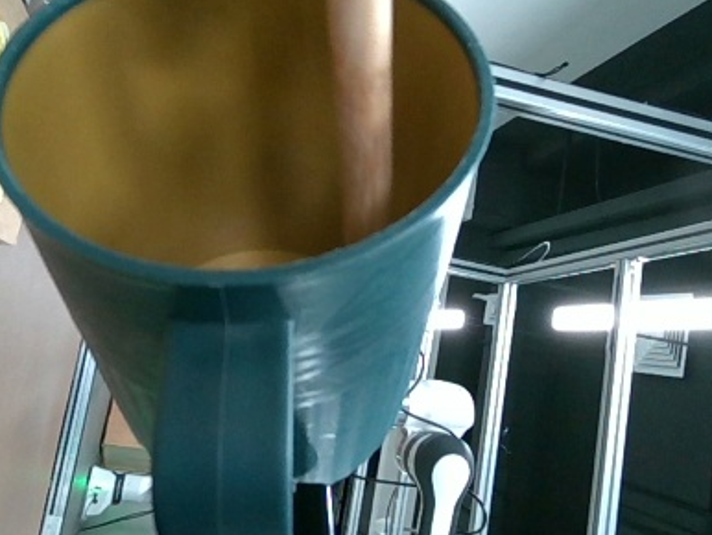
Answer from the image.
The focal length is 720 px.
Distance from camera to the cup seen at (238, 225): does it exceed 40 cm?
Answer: no
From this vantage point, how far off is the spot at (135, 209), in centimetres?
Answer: 15.9
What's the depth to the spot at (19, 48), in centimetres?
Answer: 11.4
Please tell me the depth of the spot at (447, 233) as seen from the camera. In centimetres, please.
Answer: 11.1
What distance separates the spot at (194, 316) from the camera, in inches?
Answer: 3.8
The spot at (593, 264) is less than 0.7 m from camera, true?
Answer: no
